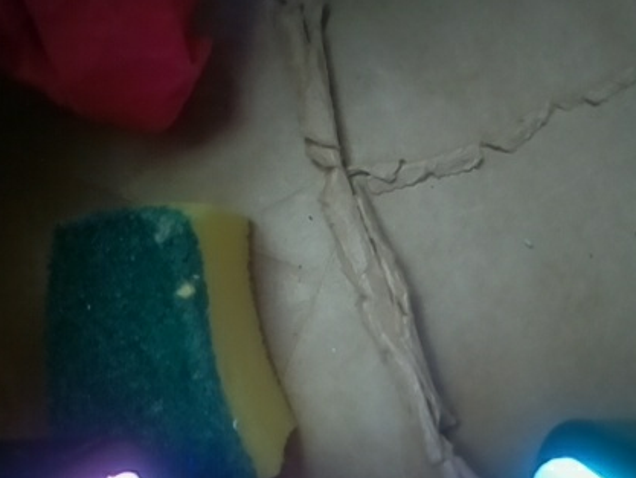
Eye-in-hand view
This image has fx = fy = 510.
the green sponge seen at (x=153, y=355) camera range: 77 millimeters
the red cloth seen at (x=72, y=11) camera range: 73 millimeters
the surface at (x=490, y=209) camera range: 100 millimeters
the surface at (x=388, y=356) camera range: 95 millimeters
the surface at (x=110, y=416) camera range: 77 millimeters
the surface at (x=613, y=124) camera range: 97 millimeters
